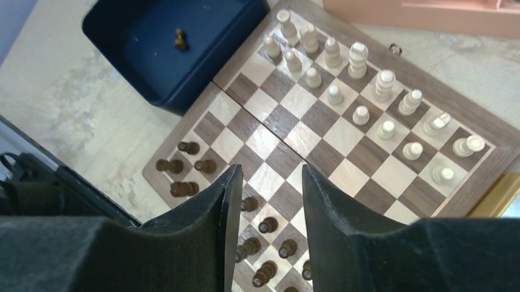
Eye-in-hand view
Prompt: Measure the sideways offset of the dark pawn at pixel (264,274) from the jaws. Answer in metres.
Response: 0.008 m to the left

Prompt: How far away from the fingertips is the blue tray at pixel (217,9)? Answer in metres.
Response: 0.308 m

Prompt: gap between jaw tips and the board at pixel (262,122)? Answer in metres.
Response: 0.165 m

